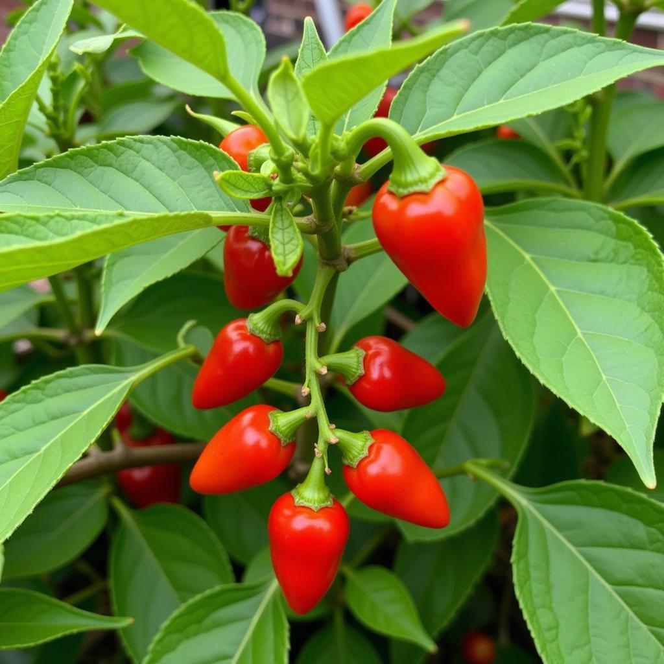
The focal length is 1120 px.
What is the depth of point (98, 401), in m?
0.37
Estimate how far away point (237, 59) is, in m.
0.39
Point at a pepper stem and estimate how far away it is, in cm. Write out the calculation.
Pixel: (404, 154)
Endpoints: (362, 123), (434, 185)
Span in the image = sqrt((434 - 362)**2 + (185 - 123)**2) = 95 px
Real span ~ 2.5 cm
Depth = focal length * real span / span in the image = 1120 * 2.5 / 95 = 29.5 cm
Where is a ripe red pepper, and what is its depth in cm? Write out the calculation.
Pixel: (438, 242)
Endpoints: (419, 192), (469, 324)
Span in the image = sqrt((469 - 419)**2 + (324 - 192)**2) = 141 px
Real span ~ 3.7 cm
Depth = focal length * real span / span in the image = 1120 * 3.7 / 141 = 29.4 cm
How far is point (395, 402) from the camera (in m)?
0.34
